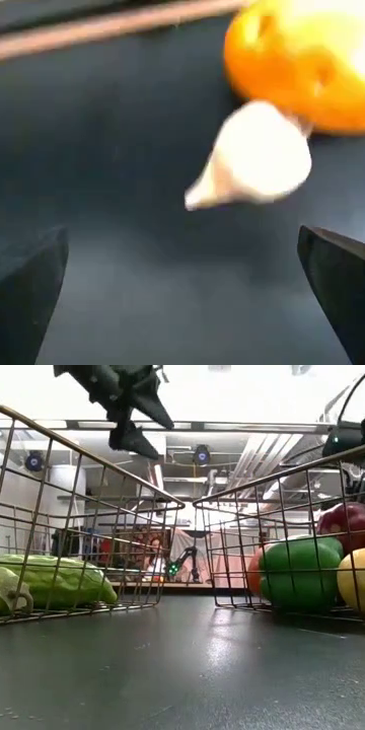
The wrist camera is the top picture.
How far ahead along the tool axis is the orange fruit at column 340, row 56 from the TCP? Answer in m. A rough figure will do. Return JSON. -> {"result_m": 0.04}
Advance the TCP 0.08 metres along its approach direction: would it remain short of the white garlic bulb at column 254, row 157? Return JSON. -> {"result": false}
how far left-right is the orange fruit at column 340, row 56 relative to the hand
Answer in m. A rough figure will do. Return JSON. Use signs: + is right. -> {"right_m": 0.06}
